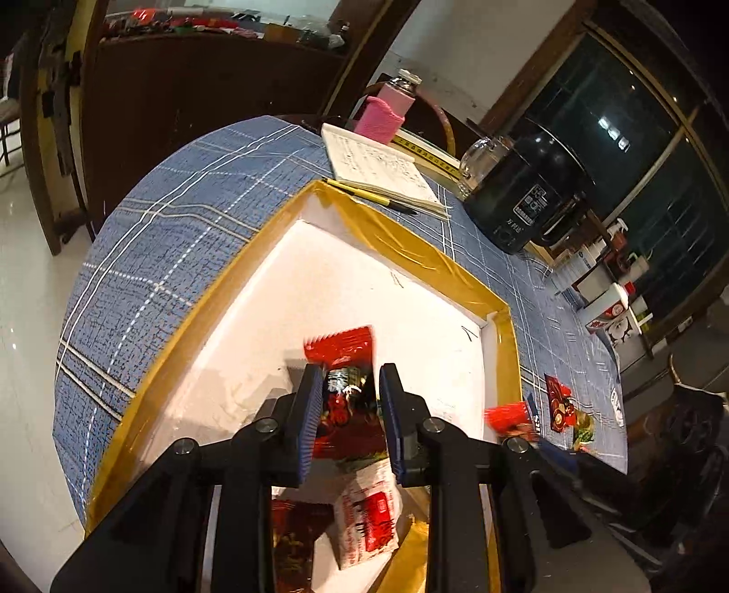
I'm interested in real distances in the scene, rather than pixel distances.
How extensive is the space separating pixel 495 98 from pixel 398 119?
50.38 inches

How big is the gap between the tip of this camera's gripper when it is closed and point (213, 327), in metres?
0.085

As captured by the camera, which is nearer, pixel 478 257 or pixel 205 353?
pixel 205 353

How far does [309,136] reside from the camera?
1.399ft

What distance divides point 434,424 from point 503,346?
0.199m

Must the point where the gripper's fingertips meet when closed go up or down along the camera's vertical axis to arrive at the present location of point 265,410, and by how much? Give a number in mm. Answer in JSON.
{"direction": "down", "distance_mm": 27}

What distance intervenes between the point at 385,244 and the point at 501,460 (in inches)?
8.25

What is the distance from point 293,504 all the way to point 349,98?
190.5cm

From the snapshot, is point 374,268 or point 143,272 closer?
point 143,272

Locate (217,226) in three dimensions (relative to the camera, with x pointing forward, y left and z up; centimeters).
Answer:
(20.3, 10.8, 5.9)

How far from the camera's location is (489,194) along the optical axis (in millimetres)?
438

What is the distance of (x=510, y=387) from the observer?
0.204m

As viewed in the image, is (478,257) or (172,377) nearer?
(172,377)

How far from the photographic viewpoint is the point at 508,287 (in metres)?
0.387

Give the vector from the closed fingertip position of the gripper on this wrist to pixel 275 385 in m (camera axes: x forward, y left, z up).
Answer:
(0.023, 0.043, -0.015)

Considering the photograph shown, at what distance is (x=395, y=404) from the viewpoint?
0.091 m

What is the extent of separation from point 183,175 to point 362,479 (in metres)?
0.327

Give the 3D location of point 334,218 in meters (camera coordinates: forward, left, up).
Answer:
(0.238, 0.014, 0.071)

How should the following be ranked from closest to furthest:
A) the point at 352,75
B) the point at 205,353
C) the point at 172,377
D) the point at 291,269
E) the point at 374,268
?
1. the point at 172,377
2. the point at 205,353
3. the point at 291,269
4. the point at 374,268
5. the point at 352,75

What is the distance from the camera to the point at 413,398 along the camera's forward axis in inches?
3.73

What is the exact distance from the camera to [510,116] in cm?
117.4

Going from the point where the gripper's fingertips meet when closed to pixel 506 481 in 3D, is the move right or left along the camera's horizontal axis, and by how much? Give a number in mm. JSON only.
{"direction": "right", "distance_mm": 42}

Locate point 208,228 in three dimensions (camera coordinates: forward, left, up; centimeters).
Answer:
(20.0, 11.4, 5.6)

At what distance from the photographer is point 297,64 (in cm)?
95.2

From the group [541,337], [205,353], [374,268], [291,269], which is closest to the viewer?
[205,353]

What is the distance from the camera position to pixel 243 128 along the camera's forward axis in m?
0.377

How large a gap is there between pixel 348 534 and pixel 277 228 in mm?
194
